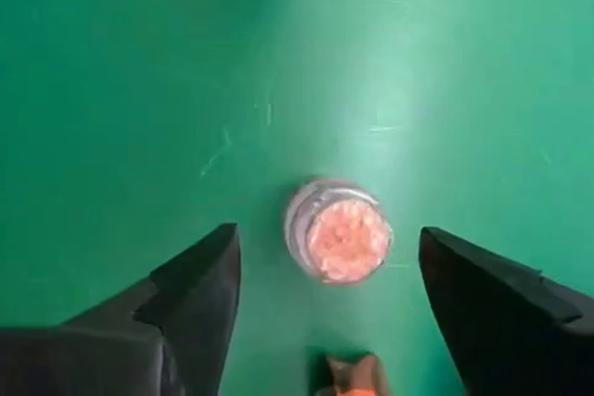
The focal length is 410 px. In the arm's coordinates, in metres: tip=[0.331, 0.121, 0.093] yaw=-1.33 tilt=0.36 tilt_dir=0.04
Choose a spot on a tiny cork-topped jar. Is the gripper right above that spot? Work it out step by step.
Tiny cork-topped jar: pixel (336, 231)
Going straight down, the gripper lands at: (312, 219)
Gap right in the picture ≈ 0.009 m
Gap up in the picture ≈ -0.004 m
Picture right, in the arm's axes = (cos(yaw), sin(yaw)) = (cos(-1.33), sin(-1.33)) = (0.238, -0.971)
Picture up, in the arm's axes = (-sin(yaw), cos(yaw)) = (0.971, 0.238)
Move = gap right * picture right + gap up * picture up = 0.009 * (0.238, -0.971) + (-0.004) * (0.971, 0.238) = (-0.002, -0.010) m
New position = tip + move = (0.331, 0.121) + (-0.002, -0.010) = (0.329, 0.111) m
Distance to move = sqrt((-0.002)^2 + (-0.010)^2) = 0.010 m
Lined up (within 0.02 m)? 0.010 < 0.02, so yes
